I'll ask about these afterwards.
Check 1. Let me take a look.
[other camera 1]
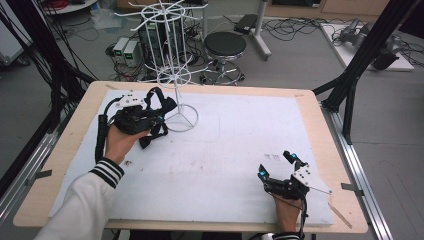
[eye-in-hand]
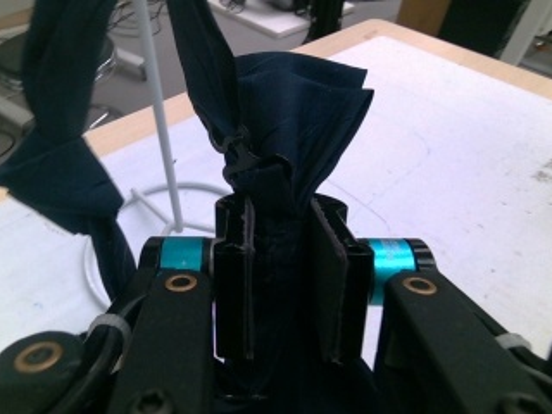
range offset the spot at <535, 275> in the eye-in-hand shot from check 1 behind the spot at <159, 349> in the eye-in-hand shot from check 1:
243 mm
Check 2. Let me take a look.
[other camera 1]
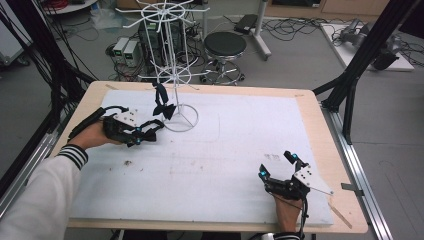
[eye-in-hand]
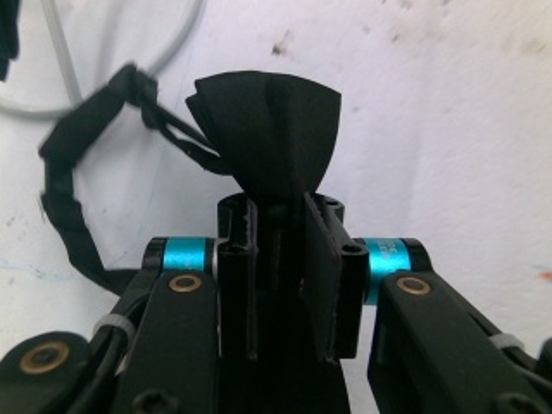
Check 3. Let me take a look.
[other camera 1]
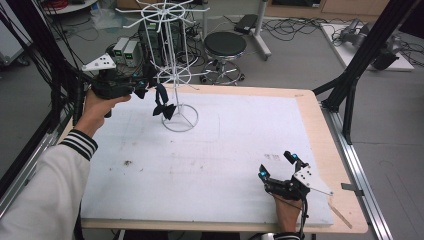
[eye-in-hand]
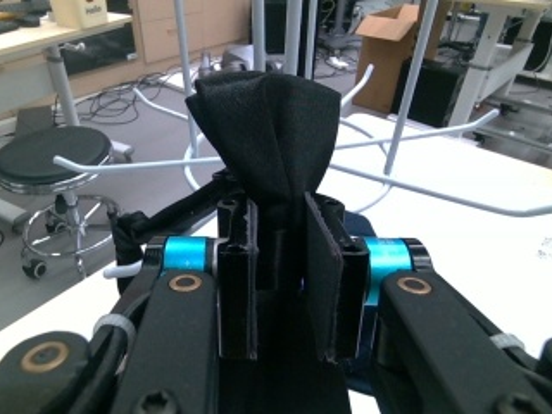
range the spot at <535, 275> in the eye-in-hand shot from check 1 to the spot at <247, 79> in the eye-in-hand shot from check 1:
298 mm
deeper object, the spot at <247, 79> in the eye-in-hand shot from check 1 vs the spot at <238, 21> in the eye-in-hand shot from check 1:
The spot at <238, 21> in the eye-in-hand shot from check 1
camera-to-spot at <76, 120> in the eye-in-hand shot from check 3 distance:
1715 mm
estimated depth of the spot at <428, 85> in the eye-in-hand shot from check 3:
2054 mm
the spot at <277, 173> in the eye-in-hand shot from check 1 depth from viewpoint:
88 mm
